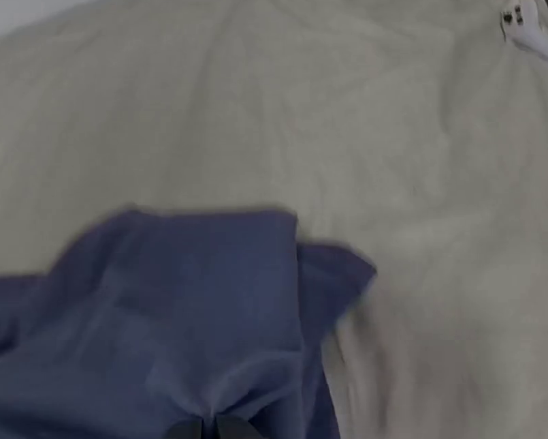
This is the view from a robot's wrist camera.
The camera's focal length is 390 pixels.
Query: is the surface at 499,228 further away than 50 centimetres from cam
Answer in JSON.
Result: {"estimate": false}
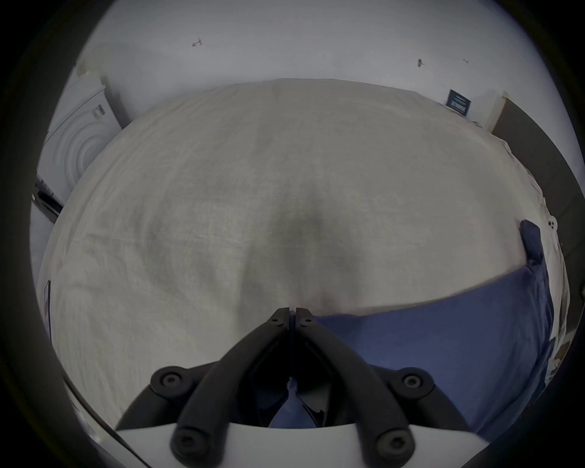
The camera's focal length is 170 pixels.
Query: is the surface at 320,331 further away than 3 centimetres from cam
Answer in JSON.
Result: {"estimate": true}
